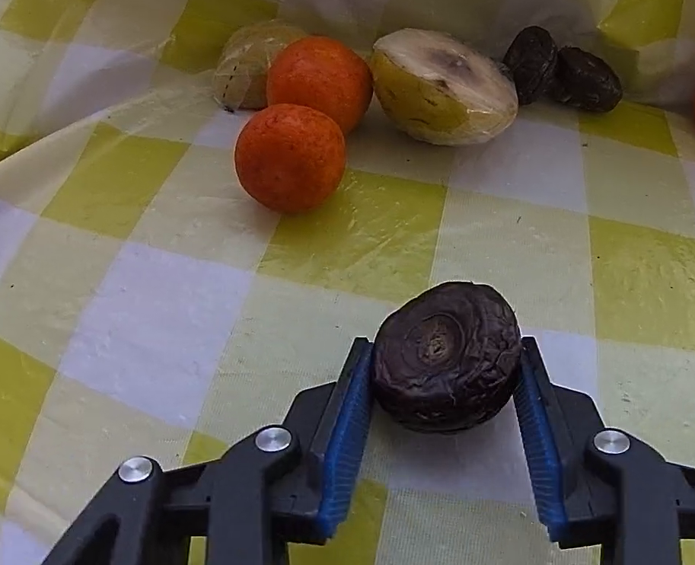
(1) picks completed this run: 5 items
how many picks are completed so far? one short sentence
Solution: 5 items have been picked so far.
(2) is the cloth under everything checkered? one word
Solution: Yes
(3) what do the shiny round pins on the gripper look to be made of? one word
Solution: Metal
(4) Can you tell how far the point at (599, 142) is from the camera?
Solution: 7.6 inches
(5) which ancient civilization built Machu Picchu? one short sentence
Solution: Machu Picchu was built by the Inca.
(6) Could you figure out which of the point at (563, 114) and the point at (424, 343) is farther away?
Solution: the point at (563, 114)
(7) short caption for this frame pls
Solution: Gripper holding a dark wrinkled fruit
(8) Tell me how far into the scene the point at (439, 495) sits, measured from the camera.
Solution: 4.6 inches
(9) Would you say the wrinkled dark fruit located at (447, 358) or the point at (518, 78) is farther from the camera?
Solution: the point at (518, 78)
